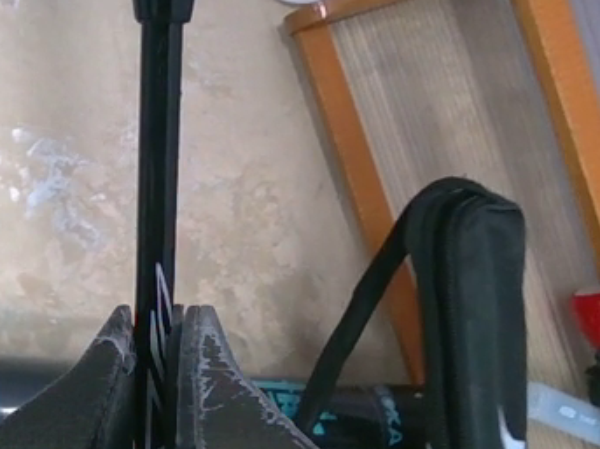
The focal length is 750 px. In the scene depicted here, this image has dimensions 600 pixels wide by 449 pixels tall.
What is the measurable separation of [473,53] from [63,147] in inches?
11.31

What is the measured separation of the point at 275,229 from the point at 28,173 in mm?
151

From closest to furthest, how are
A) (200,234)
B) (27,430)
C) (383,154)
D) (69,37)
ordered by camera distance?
(27,430)
(69,37)
(200,234)
(383,154)

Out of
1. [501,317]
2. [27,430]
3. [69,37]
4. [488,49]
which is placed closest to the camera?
[27,430]

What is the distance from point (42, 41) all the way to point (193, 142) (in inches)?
4.08

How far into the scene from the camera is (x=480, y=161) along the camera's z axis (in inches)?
20.82

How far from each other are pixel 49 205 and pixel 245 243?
4.68 inches

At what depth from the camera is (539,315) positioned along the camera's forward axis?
1.794ft

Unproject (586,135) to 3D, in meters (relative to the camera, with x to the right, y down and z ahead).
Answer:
(0.131, -0.042, 0.362)

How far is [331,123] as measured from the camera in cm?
45.8

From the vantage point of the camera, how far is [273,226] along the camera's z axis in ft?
1.521

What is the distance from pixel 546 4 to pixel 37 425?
0.327m

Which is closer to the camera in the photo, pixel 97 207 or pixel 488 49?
pixel 97 207

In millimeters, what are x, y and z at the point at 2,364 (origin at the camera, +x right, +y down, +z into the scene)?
(-143, 67, 348)

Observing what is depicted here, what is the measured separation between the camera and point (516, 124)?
0.543 metres

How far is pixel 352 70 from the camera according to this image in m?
0.485

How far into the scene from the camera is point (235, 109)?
45.5 cm

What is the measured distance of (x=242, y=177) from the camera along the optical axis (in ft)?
1.493

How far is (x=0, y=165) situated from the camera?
39.3 cm

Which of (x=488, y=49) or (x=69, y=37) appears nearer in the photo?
(x=69, y=37)

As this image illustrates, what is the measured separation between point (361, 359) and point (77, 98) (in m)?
0.238

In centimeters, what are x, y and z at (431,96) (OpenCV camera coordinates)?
(8.6, -8.6, 51.2)

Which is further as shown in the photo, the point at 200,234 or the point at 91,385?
the point at 200,234
